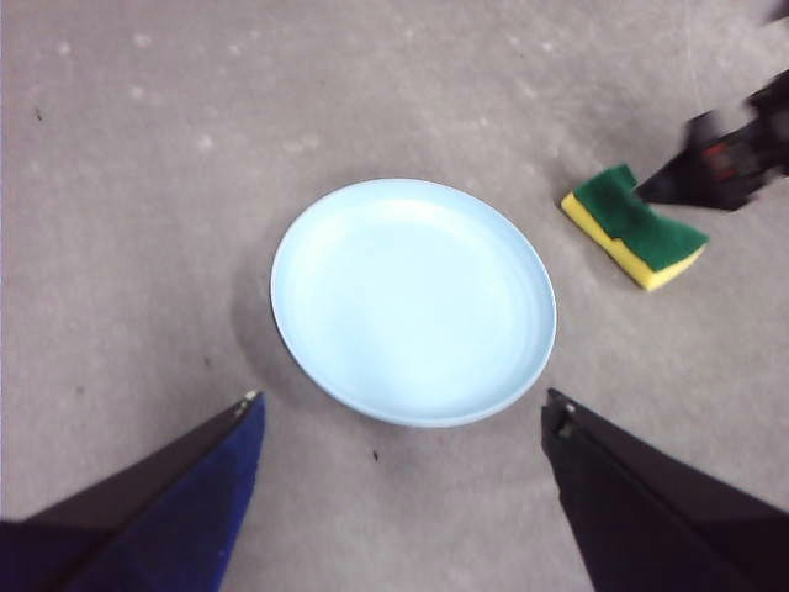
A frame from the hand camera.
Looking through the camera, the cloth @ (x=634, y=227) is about 452 millimeters away.
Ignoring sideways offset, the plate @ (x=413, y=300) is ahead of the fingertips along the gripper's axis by 267 millimeters.
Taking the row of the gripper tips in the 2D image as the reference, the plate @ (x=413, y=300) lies above it.
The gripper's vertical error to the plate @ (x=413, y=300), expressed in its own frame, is 74 millimeters down.
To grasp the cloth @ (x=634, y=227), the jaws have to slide right.
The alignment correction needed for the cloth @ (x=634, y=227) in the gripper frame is 185 millimeters right and 34 millimeters down.
